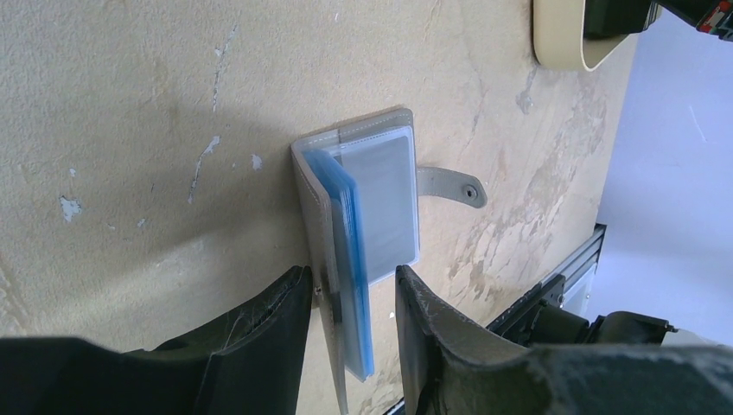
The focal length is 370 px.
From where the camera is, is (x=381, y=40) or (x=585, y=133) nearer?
(x=381, y=40)

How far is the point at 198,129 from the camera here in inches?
5.88

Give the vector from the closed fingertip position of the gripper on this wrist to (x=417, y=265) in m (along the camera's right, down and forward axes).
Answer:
(0.042, 0.017, 0.139)

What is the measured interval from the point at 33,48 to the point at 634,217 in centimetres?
76.5

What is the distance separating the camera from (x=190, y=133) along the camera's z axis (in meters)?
0.148

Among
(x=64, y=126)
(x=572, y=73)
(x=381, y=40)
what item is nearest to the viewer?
(x=64, y=126)

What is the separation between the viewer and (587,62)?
0.337 meters

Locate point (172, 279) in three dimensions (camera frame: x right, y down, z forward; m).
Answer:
(-0.085, 0.029, 0.158)

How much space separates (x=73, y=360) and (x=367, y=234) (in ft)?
0.594

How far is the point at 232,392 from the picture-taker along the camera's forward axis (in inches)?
2.45

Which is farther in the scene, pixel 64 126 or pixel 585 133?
pixel 585 133

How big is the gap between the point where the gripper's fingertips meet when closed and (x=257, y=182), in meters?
0.065

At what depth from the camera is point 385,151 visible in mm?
209

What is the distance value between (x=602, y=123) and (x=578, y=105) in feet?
0.388

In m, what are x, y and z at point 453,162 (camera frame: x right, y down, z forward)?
(0.062, -0.038, 0.285)

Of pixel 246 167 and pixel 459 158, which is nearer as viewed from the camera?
pixel 246 167

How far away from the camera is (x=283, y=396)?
0.099 metres

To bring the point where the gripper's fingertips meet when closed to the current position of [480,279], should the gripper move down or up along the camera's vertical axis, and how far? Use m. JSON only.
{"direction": "down", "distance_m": 0.044}

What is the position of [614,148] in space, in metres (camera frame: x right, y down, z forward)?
(0.414, -0.108, 0.630)

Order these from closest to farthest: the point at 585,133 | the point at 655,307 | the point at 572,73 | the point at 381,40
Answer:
the point at 381,40
the point at 572,73
the point at 585,133
the point at 655,307

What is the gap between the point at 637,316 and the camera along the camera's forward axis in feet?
1.372

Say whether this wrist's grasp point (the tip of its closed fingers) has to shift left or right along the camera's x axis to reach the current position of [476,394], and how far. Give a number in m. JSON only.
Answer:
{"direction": "right", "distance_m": 0.021}

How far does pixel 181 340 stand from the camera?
0.075 metres

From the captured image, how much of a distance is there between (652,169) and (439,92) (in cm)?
53.5

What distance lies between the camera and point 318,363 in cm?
23.7

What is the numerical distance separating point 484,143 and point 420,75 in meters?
0.103

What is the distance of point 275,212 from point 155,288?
0.201ft
